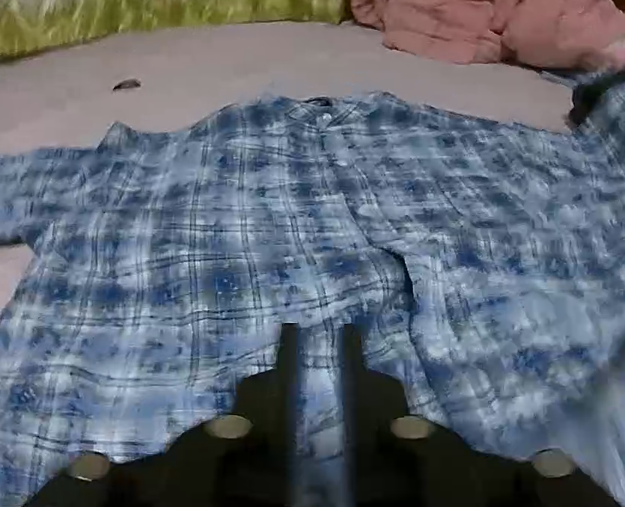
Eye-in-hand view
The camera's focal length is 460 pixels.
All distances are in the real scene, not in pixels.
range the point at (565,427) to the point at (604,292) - 14 centimeters
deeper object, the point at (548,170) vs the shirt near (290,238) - the point at (548,170)
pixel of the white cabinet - can't see any white cabinet
